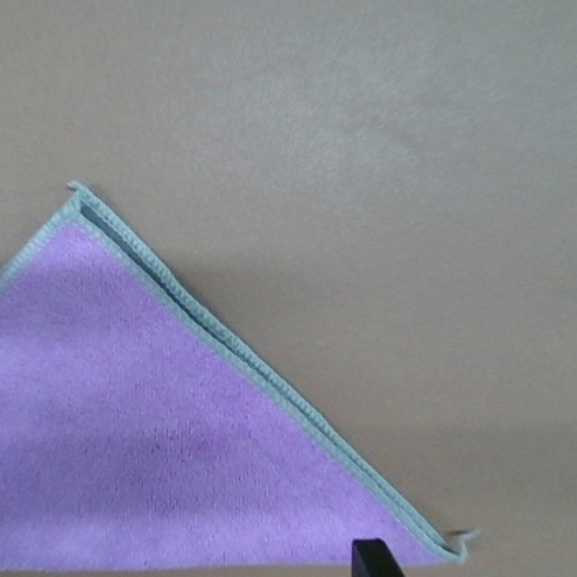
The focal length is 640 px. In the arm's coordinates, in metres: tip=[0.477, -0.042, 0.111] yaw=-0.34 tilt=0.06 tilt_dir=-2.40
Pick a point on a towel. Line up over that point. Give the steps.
Towel: pixel (83, 424)
Going straight down, the gripper lands at: (189, 408)
Gap right in the picture ≈ -0.047 m
Gap up in the picture ≈ -0.008 m
Picture right, in the arm's axes = (cos(yaw), sin(yaw)) = (cos(-0.34), sin(-0.34)) = (0.943, -0.333)
Picture up, in the arm's axes = (-sin(yaw), cos(yaw)) = (0.333, 0.943)
Move = gap right * picture right + gap up * picture up = -0.047 * (0.943, -0.333) + (-0.008) * (0.333, 0.943) = (-0.047, 0.008) m
Goal = tip + move = (0.477, -0.042) + (-0.047, 0.008) = (0.430, -0.034) m
Distance to move = sqrt((-0.047)^2 + 0.008^2) = 0.048 m
Lined up before moving (within 0.02 m)? 0.048 >= 0.02, so no
